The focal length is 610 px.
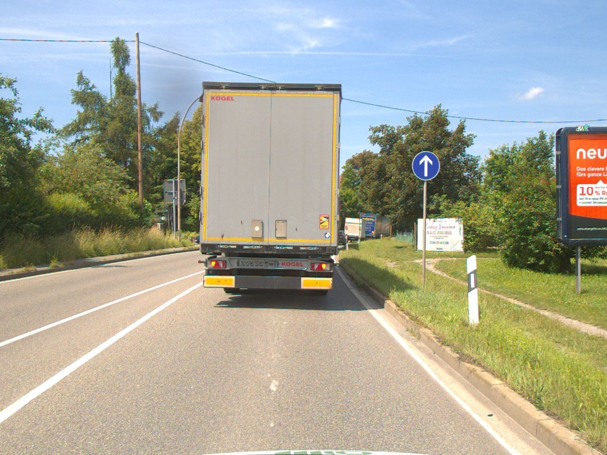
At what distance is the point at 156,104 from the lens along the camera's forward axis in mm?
44931

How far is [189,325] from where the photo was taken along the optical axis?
30.5ft

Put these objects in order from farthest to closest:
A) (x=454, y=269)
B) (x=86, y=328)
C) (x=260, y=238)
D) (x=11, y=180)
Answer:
(x=454, y=269)
(x=11, y=180)
(x=260, y=238)
(x=86, y=328)

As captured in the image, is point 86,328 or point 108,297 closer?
point 86,328

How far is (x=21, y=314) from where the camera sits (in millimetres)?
10087

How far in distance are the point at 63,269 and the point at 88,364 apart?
13.3m

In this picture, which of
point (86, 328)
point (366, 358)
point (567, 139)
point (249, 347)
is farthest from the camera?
point (567, 139)

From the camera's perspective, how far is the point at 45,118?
20.2 m

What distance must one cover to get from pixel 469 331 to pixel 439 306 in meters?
1.82

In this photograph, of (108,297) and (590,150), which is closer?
(108,297)

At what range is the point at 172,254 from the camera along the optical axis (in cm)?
2994

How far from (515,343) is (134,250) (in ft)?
82.0

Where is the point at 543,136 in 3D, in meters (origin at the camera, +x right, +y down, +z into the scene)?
(18.88, -6.82, 48.53)

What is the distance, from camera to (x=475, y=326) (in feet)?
26.5

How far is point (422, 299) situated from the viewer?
10.7m

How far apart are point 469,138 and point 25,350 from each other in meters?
35.1

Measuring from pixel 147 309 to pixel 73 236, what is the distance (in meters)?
14.8

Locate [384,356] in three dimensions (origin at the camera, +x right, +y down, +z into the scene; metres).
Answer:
(0.94, 1.45, 7.21)

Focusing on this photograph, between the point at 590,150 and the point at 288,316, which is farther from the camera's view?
the point at 590,150

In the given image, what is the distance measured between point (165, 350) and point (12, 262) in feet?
44.4

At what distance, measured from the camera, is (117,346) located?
761cm

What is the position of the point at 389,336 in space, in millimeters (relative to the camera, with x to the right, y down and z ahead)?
(1207, 1459, 8661)

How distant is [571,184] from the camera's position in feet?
51.2
